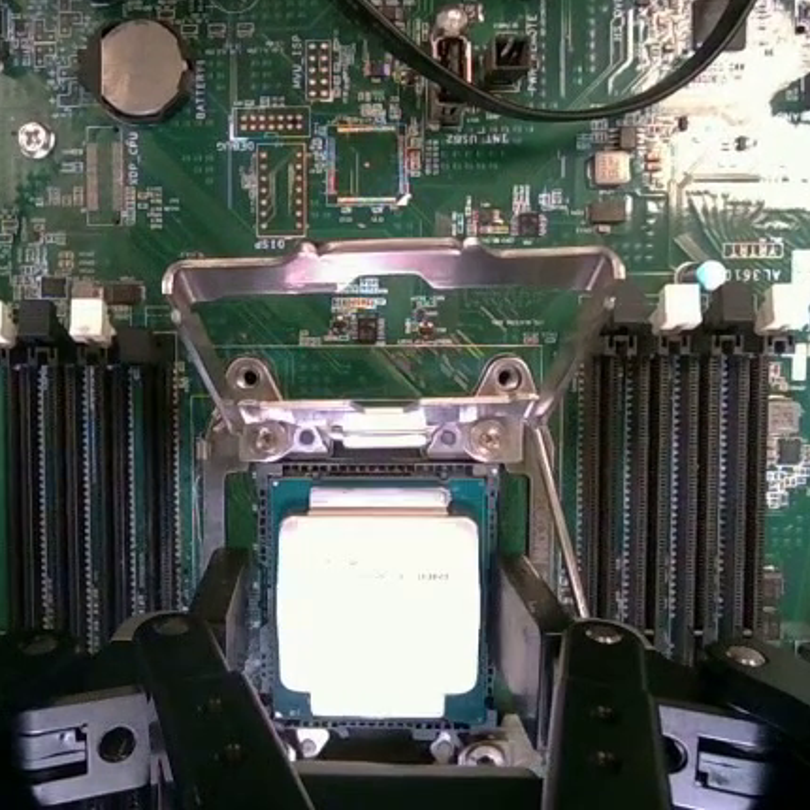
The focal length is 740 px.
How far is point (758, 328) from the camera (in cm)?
14.4
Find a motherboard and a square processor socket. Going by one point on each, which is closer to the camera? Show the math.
Motherboard: pixel (260, 130), depth ~ 16.1 cm
Square processor socket: pixel (377, 583), depth ~ 13.6 cm
Compare the depths: 13.6 < 16.1
Closer to the camera: square processor socket
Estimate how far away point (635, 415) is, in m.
0.158
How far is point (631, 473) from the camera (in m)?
0.158
